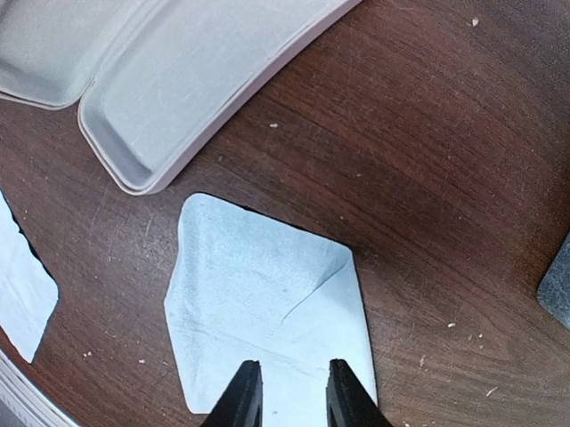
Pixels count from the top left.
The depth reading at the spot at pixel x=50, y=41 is 89 millimetres.
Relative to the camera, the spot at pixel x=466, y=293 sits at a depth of 128 millimetres.
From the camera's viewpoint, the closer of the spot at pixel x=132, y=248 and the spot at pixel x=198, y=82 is the spot at pixel x=198, y=82.
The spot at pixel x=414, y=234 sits 128 millimetres from the camera.
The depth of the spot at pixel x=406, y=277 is 131 millimetres.
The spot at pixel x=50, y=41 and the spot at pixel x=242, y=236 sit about 130 millimetres from each other.
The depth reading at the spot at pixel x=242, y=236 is 138 millimetres.
